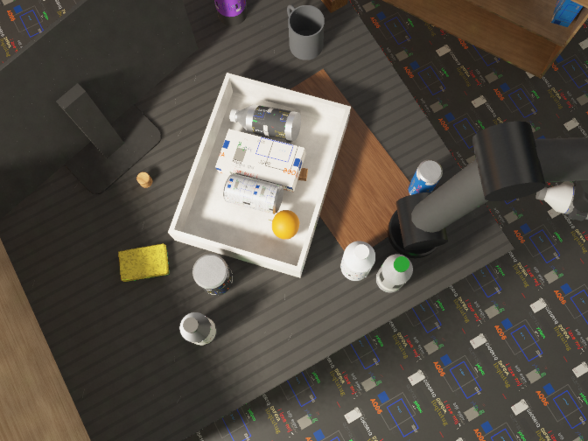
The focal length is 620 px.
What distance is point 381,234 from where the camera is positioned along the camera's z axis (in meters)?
1.42

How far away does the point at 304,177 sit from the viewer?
142.5cm

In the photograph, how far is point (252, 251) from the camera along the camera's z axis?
4.615 feet

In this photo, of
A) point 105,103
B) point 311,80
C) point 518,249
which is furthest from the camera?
point 518,249

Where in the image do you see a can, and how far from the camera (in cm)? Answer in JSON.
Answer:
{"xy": [213, 275], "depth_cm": 128.9}

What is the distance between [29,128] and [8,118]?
67 mm

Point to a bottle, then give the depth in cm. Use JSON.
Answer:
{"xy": [198, 329], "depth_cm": 123.0}

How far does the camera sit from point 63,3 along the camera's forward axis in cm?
253.8

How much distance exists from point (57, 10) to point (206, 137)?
1516mm

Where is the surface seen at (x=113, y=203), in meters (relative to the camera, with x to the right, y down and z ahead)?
(-0.422, -0.040, 1.448)

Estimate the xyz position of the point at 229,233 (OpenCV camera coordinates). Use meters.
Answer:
(-0.147, 0.029, 1.419)

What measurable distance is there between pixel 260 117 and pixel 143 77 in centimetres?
27.4

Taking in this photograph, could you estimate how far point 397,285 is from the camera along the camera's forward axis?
4.214 ft

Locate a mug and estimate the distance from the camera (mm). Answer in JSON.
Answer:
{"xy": [305, 25], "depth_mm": 1532}

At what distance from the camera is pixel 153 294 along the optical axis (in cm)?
139.1

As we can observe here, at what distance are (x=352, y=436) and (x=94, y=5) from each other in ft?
5.20

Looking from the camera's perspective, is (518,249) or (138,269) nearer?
(138,269)

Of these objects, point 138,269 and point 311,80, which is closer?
point 138,269

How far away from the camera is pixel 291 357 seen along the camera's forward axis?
135.1 centimetres

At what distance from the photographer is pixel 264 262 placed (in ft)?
4.38
